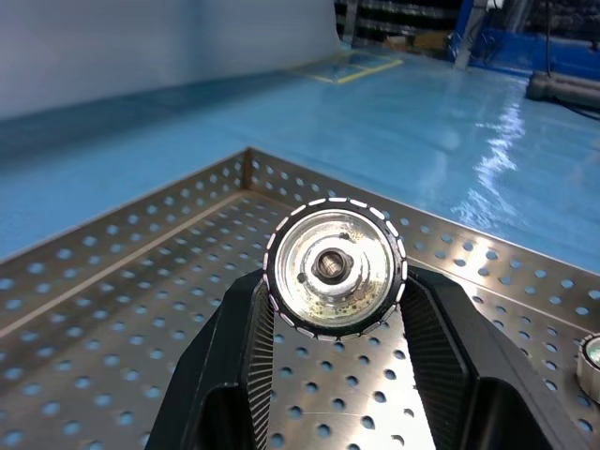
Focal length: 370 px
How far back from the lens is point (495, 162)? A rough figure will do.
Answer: Roughly 0.44 m
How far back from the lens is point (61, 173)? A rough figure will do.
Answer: Roughly 0.32 m
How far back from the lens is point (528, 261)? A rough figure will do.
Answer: Roughly 0.23 m
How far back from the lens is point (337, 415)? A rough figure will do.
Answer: Roughly 0.17 m
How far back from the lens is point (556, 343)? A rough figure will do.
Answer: Roughly 0.22 m
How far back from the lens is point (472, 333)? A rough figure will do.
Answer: Roughly 0.07 m
